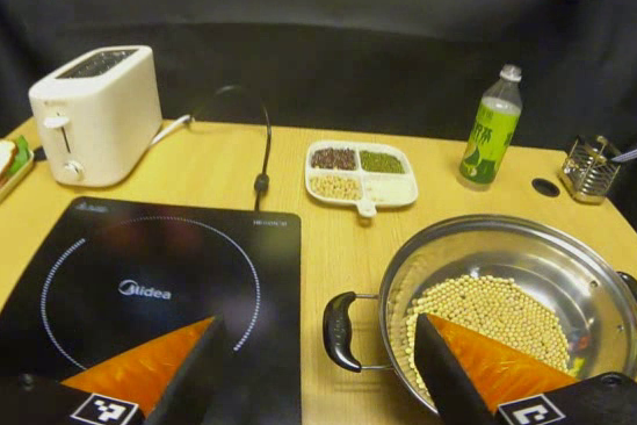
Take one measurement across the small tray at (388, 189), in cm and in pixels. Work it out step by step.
Physical span ≈ 15.3 cm
Edges: (305, 176), (416, 183)
Apparent span = sqrt((416 - 305)^2 + (183 - 176)^2) = 111 px
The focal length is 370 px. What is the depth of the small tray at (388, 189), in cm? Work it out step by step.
Depth = focal length * physical span / apparent span = 370 * 15.3 / 111 = 51.0 cm
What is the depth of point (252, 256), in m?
0.321
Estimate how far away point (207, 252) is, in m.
0.315
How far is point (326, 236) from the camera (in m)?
0.419
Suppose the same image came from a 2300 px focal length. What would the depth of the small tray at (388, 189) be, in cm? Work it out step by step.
Depth = focal length * physical span / apparent span = 2300 * 15.3 / 111 = 317.0 cm
